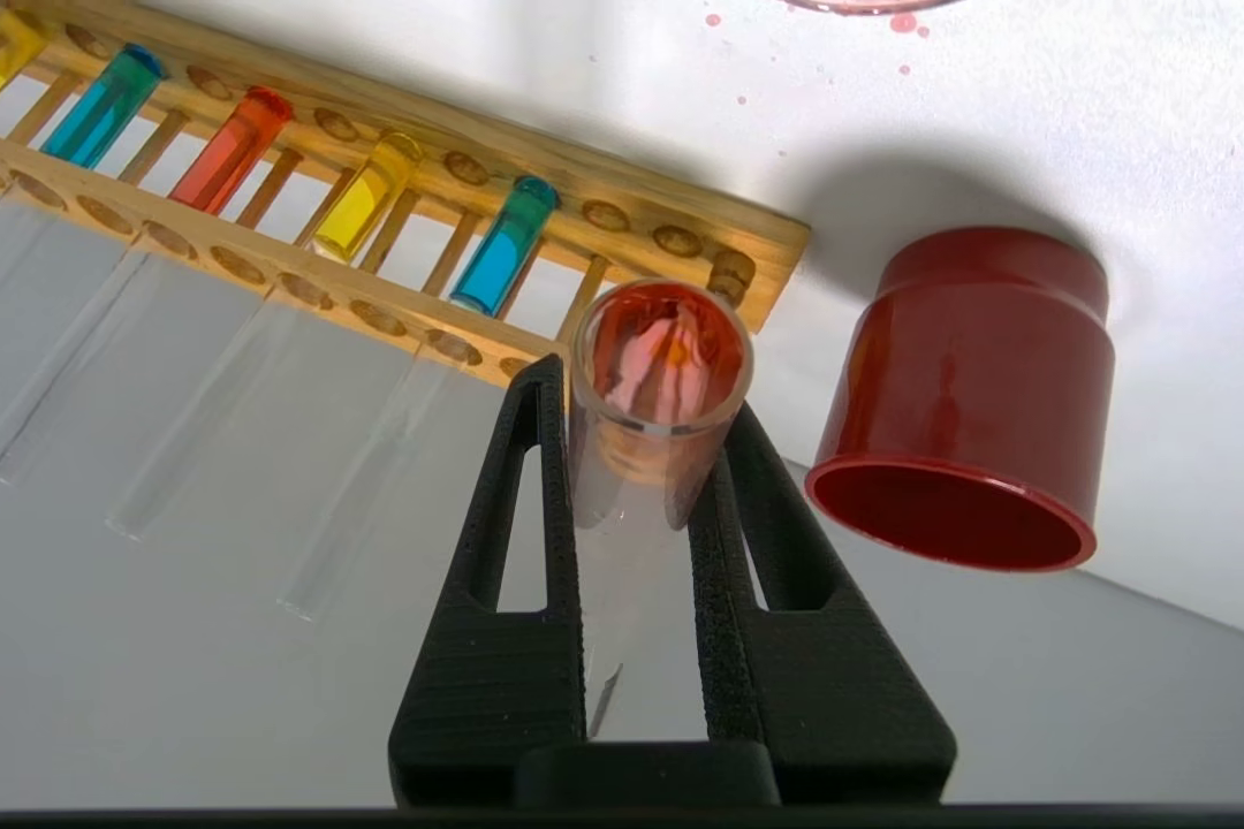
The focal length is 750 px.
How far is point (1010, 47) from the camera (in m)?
0.18
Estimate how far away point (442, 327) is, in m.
0.25
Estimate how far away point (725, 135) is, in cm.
24.3
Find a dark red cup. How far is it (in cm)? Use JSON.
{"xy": [971, 392], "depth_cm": 20.7}
